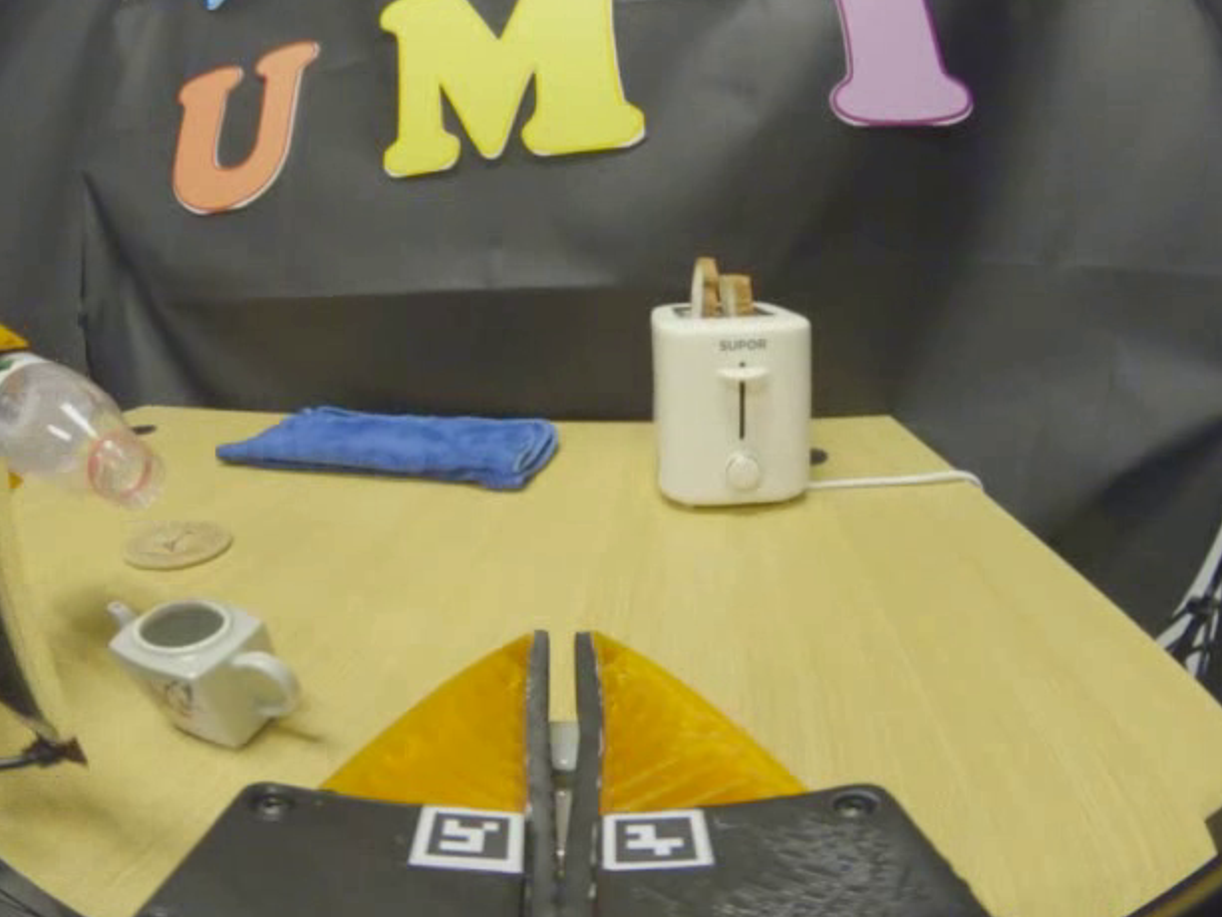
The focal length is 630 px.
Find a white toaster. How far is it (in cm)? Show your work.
Location: (728, 399)
Edge pixels: (654, 406), (808, 403)
Apparent size = sqrt((808 - 654)^2 + (406 - 403)^2) = 154 px
Actual size ≈ 11.5 cm
Distance from the camera = focal length * actual size / apparent size = 630 * 11.5 / 154 = 47.0 cm
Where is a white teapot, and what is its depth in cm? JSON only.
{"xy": [198, 666], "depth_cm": 18.3}
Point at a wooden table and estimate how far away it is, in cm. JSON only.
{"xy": [888, 626], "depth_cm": 27.6}
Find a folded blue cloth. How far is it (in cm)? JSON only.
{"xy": [391, 447], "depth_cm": 59.7}
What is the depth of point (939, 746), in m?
0.177
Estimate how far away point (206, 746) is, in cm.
19.2
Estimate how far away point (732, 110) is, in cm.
58.5
